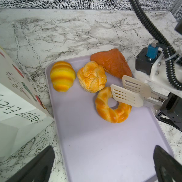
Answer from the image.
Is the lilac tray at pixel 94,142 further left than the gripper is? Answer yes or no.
yes
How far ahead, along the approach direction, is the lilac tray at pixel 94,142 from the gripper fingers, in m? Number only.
0.119
